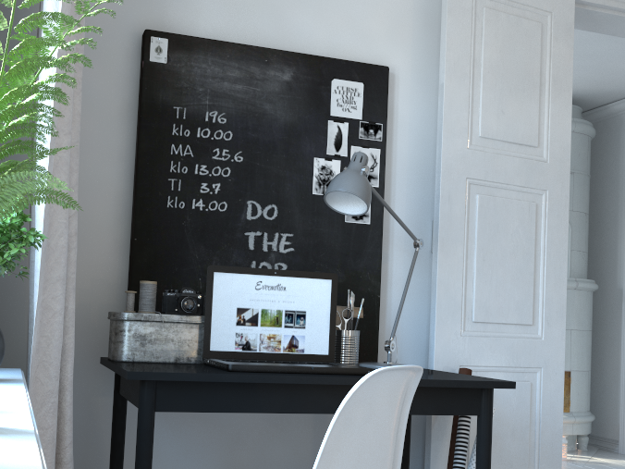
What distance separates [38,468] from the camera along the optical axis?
0.77 metres

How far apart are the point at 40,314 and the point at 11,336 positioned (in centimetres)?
84

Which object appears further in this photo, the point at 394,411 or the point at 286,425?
the point at 286,425

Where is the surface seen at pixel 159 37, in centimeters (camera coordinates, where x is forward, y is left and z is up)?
(291, 54, 70)

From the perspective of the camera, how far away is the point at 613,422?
6642 mm

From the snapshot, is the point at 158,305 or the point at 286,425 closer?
the point at 158,305

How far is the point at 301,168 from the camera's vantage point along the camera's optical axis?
306 cm

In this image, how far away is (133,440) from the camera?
2813 millimetres

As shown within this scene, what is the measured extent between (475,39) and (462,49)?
0.09m

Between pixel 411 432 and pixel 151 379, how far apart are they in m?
1.43

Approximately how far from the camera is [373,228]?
3.14 meters

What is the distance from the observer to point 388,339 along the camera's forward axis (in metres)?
3.19

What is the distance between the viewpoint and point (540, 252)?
336 centimetres

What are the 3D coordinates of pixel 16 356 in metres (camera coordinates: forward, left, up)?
(2.70, 1.00, -0.41)

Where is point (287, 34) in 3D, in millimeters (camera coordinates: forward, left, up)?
(3149, 95, 755)

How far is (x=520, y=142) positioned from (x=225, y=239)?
1.27 meters

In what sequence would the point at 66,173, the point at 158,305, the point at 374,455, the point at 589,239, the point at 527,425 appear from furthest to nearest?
the point at 589,239, the point at 527,425, the point at 158,305, the point at 66,173, the point at 374,455

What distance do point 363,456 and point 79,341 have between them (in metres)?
1.40

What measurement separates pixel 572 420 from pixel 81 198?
4.69m

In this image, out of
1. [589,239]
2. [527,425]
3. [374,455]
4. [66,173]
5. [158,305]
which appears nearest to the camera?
[374,455]

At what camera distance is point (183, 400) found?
7.11 feet

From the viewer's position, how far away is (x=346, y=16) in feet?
10.6

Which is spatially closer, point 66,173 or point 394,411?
point 394,411
